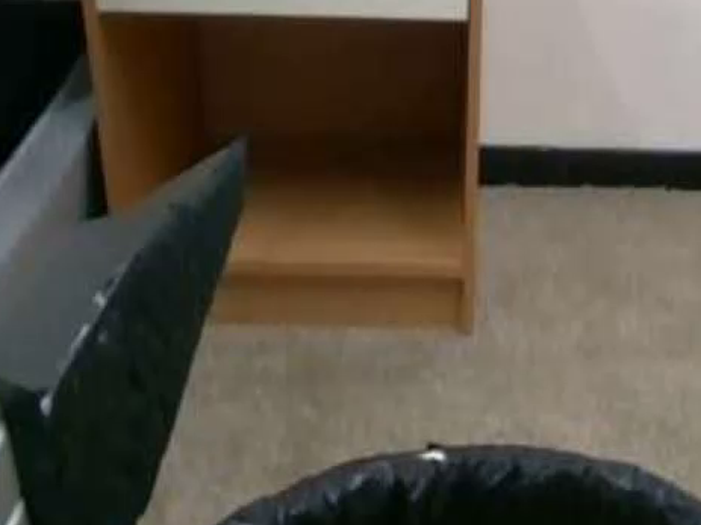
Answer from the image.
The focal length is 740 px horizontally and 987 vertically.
Estimate depth: the point at 223,111. (in inches) No need to be exact. Format: JSON
=> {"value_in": 43}
From the camera, how far is the point at 562,44 (inches)? No need to be exact. Format: JSON
=> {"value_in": 41}
Estimate depth: the point at 601,118. (in inches) No need to be exact. Format: JSON
=> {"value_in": 42}
Judging by depth only, is the point at 364,445 nearer to the viewer than the point at 235,288? Format: JSON
=> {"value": true}
